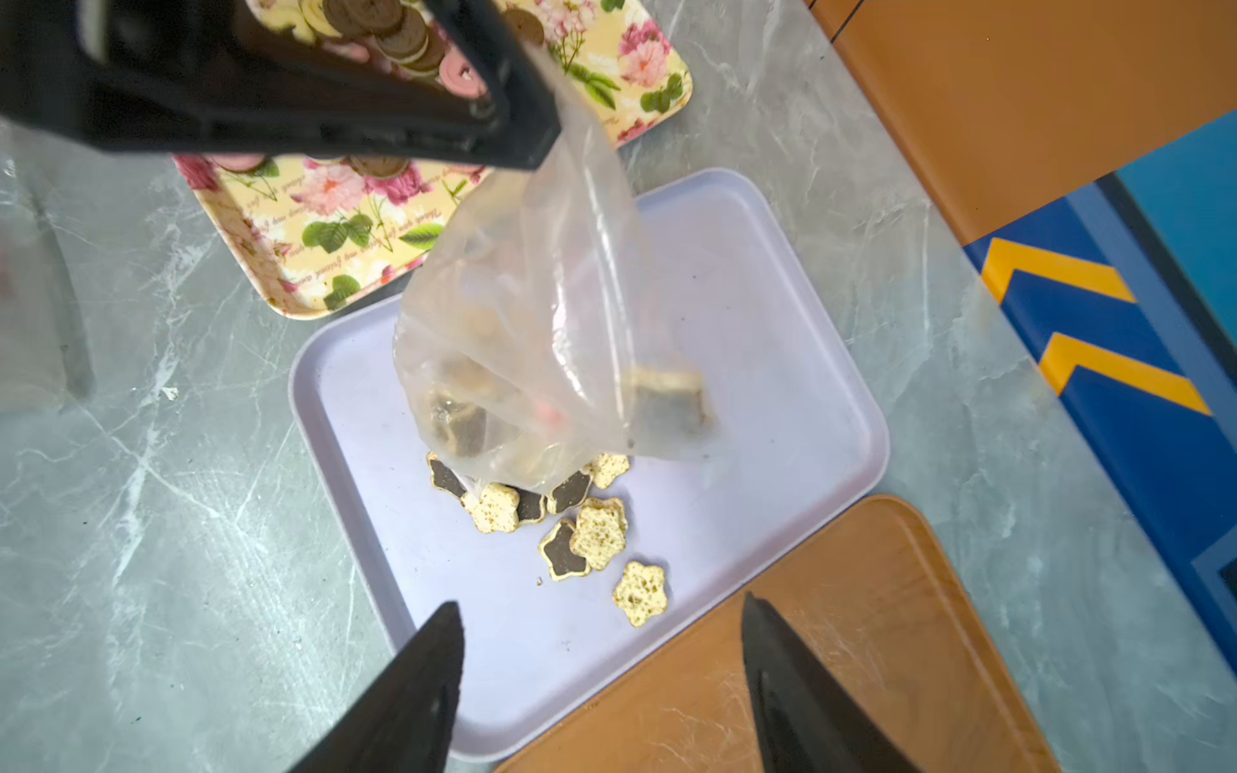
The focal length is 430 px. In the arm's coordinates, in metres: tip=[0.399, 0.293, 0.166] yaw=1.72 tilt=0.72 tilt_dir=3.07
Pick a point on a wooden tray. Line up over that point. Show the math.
Wooden tray: at (865, 589)
Where the gripper would land: (555, 544)
Offset right in the picture ≈ 0.194 m
Offset up in the picture ≈ -0.027 m
Picture right, in the arm's axes = (cos(yaw), sin(yaw)) = (cos(1.72), sin(1.72)) = (-0.149, 0.989)
Picture up, in the arm's axes = (-sin(yaw), cos(yaw)) = (-0.989, -0.149)
Move = offset right × picture right + offset up × picture up = 0.194 × (-0.149, 0.989) + (-0.027) × (-0.989, -0.149) = (-0.002, 0.196) m
New position = tip + move = (0.399, 0.293) + (-0.002, 0.196) = (0.397, 0.489) m
Length of the move = √((-0.002)² + 0.196²) = 0.196 m
Lined up already (within 0.02 m)? 0.196 ≥ 0.02, so no
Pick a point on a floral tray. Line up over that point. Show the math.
Floral tray: at (324, 232)
Where the gripper would land: (555, 544)
Offset right in the picture ≈ -0.137 m
Offset up in the picture ≈ 0.158 m
Picture right, in the arm's axes = (cos(yaw), sin(yaw)) = (cos(1.72), sin(1.72)) = (-0.149, 0.989)
Picture up, in the arm's axes = (-sin(yaw), cos(yaw)) = (-0.989, -0.149)
Move = offset right × picture right + offset up × picture up = -0.137 × (-0.149, 0.989) + 0.158 × (-0.989, -0.149) = (-0.136, -0.159) m
New position = tip + move = (0.399, 0.293) + (-0.136, -0.159) = (0.263, 0.134) m
Length of the move = √((-0.136)² + (-0.159)²) = 0.209 m
Lined up already (within 0.02 m)? 0.209 ≥ 0.02, so no
